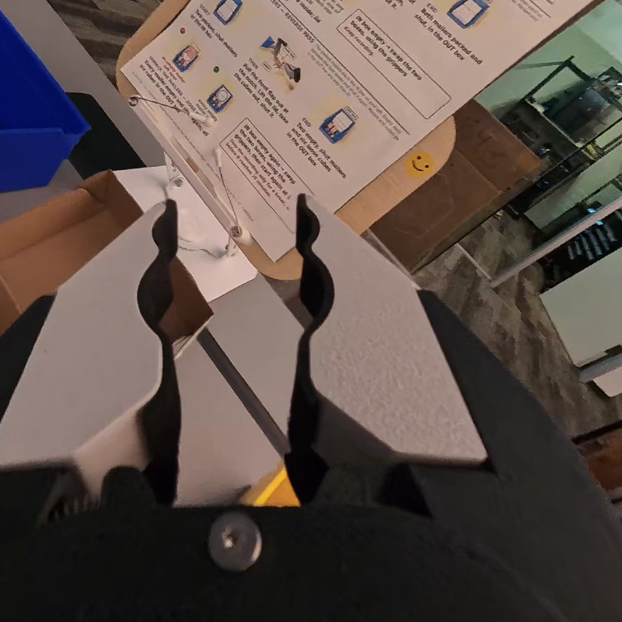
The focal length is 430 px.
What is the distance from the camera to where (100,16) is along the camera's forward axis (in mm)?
2179

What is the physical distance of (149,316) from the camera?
0.092m

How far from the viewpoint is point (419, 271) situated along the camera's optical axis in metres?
3.070

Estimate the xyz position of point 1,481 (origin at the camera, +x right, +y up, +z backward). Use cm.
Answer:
(-4.3, -2.4, -5.9)

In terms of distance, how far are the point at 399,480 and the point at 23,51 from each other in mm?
569

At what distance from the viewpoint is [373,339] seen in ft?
0.285

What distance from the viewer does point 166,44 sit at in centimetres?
41.8

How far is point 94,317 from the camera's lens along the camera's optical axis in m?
0.083

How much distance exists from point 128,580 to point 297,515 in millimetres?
20

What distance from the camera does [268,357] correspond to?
1.861ft

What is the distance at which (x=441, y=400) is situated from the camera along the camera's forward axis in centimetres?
7.9

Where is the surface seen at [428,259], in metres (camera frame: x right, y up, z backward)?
(0.732, 0.360, -2.928)

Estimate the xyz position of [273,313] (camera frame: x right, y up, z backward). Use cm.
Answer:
(-5.6, 0.1, -62.1)

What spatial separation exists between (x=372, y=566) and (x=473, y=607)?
10mm

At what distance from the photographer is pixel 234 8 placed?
15.79 inches
